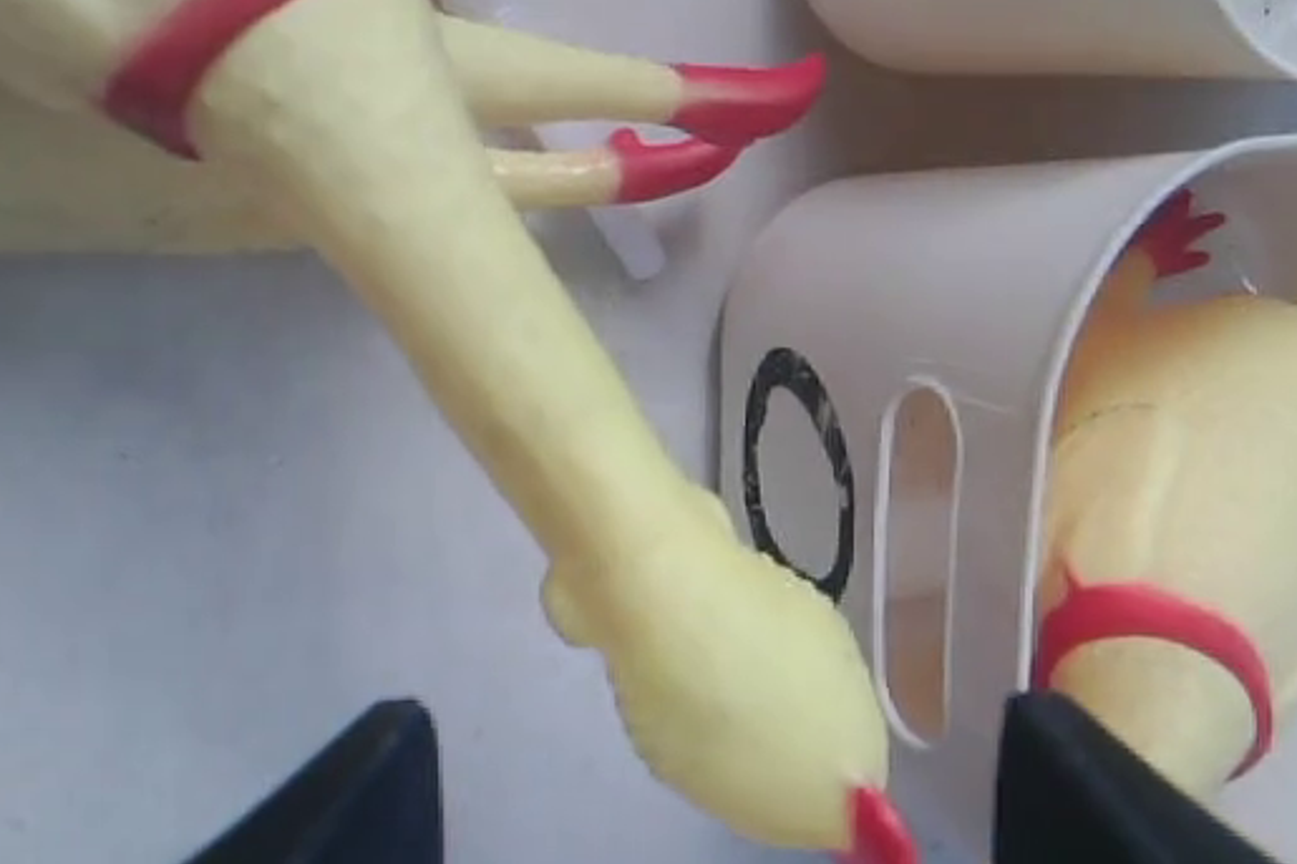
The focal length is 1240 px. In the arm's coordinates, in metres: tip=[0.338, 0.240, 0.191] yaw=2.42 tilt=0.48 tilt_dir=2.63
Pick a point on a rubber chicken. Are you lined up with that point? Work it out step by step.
Rubber chicken: at (263, 39)
Spot straight below the gripper: (312, 386)
Error right in the picture ≈ -0.025 m
Error up in the picture ≈ 0.071 m
Picture right, in the arm's axes = (cos(yaw), sin(yaw)) = (cos(2.42), sin(2.42)) = (-0.751, 0.661)
Picture up, in the arm's axes = (-sin(yaw), cos(yaw)) = (-0.661, -0.751)
Move = error right · picture right + error up · picture up = -0.025 · (-0.751, 0.661) + 0.071 · (-0.661, -0.751) = (-0.028, -0.070) m
New position = tip + move = (0.338, 0.240) + (-0.028, -0.070) = (0.310, 0.170) m
Length of the move = √((-0.028)² + (-0.070)²) = 0.075 m
Lined up (within 0.02 m)? 0.075 ≥ 0.02, so no
